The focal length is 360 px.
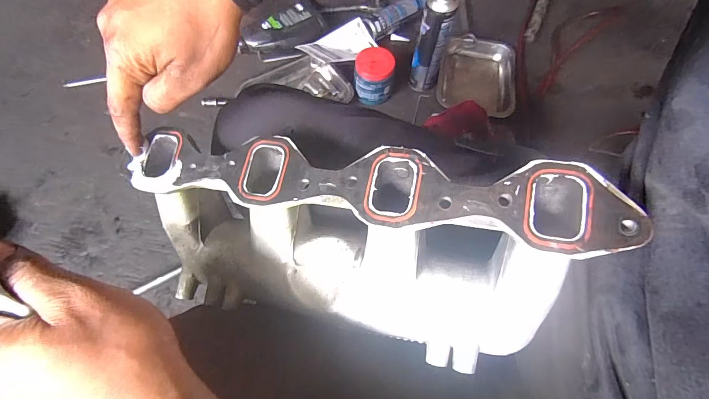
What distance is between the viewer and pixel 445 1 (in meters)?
0.720

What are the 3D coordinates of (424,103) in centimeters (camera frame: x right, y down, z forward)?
(17.8, -24.5, 93.2)

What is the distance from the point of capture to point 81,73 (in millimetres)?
930

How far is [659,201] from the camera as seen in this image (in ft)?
0.791

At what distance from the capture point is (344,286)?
0.977ft

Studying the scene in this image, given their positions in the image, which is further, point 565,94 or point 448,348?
point 565,94

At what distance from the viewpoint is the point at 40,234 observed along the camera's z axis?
0.754 meters

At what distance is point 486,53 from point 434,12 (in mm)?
311

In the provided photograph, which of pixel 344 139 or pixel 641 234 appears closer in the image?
pixel 641 234

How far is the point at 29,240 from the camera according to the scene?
74.7 centimetres

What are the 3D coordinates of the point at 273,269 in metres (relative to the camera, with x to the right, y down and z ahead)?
(-0.070, 0.060, 0.315)

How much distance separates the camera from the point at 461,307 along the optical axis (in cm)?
27.9

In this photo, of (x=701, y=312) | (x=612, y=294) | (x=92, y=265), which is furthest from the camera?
(x=92, y=265)

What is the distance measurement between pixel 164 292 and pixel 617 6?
4.557 feet

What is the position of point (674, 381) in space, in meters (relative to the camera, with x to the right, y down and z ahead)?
(0.168, 0.096, 0.192)

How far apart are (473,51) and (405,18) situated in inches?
8.04

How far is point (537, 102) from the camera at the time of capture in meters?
0.920

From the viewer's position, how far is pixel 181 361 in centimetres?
21.8

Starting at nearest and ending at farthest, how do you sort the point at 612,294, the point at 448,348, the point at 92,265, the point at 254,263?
the point at 612,294 < the point at 448,348 < the point at 254,263 < the point at 92,265

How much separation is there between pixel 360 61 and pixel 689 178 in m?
0.734

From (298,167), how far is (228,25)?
0.116 meters

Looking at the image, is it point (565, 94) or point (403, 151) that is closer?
point (403, 151)

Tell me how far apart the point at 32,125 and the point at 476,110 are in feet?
3.426
